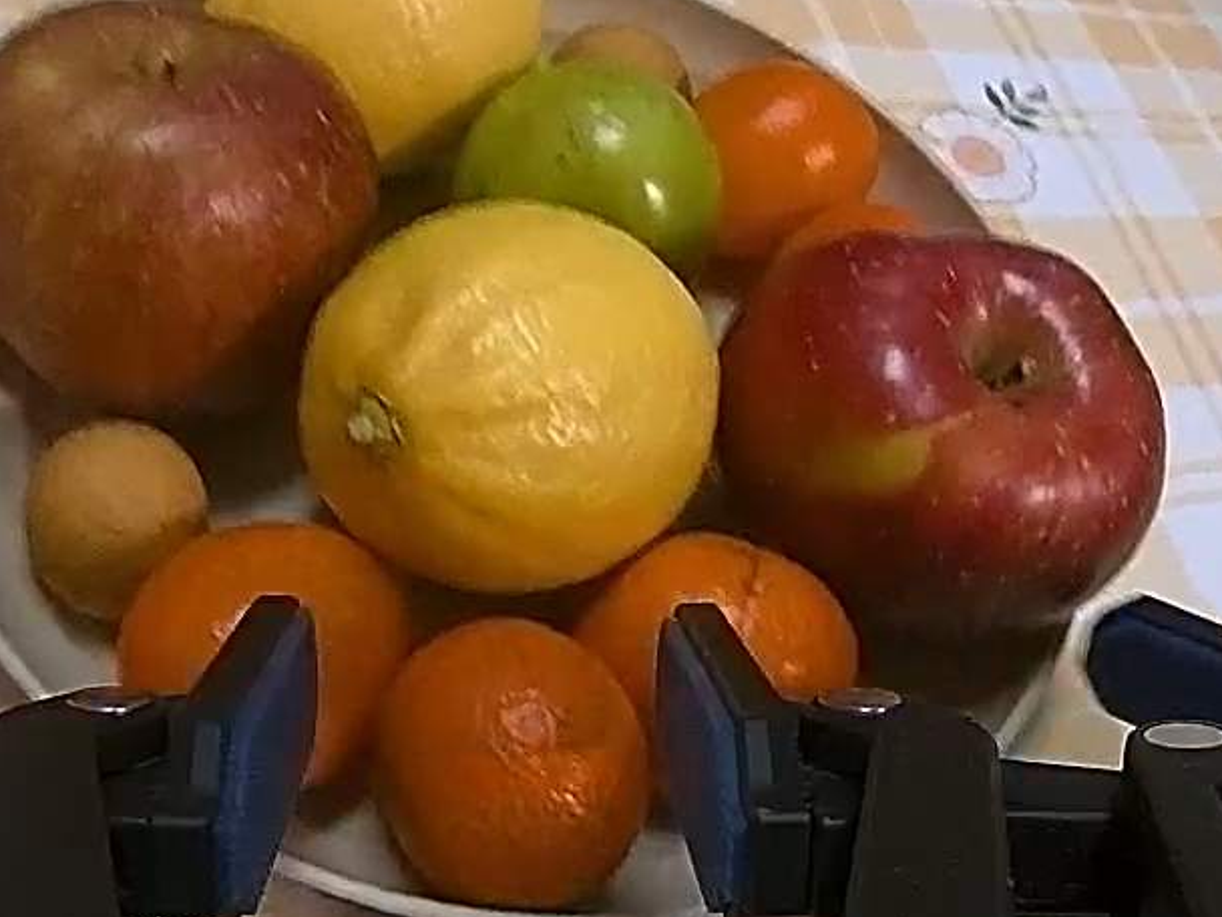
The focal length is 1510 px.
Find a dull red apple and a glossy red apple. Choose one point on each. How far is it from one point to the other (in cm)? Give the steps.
Dull red apple: at (157, 206), depth ≈ 19.7 cm
Glossy red apple: at (939, 455), depth ≈ 19.0 cm
Difference across the image ≈ 10.8 cm
Depth difference = 19.7 - 19.0 = 0.7 cm
Straight-line distance = √(difference across the image² + depth difference²) = √(10.8² + 0.7²) = 10.8 cm
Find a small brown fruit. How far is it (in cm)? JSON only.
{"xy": [113, 519], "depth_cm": 19.8}
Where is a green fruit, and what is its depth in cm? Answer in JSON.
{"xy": [589, 163], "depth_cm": 23.7}
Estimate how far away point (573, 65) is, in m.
0.248
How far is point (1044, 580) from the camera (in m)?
0.195
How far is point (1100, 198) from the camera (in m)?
0.331
